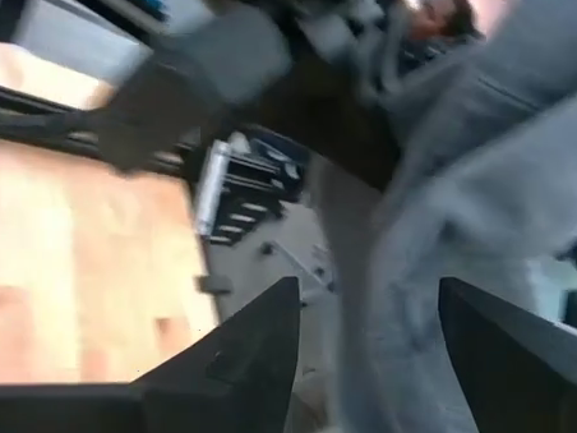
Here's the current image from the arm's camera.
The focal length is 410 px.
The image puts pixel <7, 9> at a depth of 1.268 m.
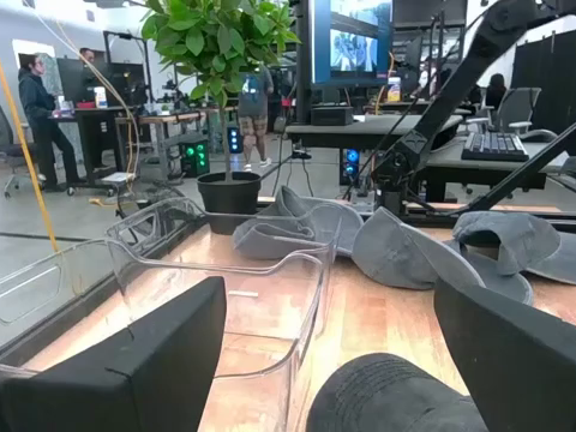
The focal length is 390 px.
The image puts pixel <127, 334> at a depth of 0.073 m.
